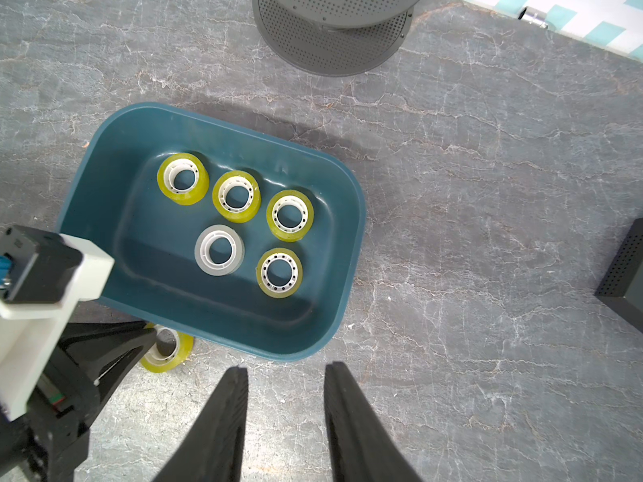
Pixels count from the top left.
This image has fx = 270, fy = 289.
Relative to the gripper, how far over to the left or right is the tape roll located at <178, 163>?
Answer: It's 11.7 cm left.
Relative to the gripper, how far over to the left or right is the grey spool located at <336, 52>?
Answer: It's 5.6 cm right.
In this picture, how far from the camera is the tape roll located at <178, 163>?
Answer: It's roughly 28.5 cm from the lens.
distance from fingertips to the yellow roll located at <288, 198>?
Answer: Estimated at 20.3 cm.
Estimate depth: the grey spool located at <336, 52>.
Answer: Roughly 32.1 cm from the viewpoint.
In this camera frame, is the grey spool located at <336, 52> above or below where the gripper is pointing, i.e. should it move up or down?
Answer: Needs to go up.
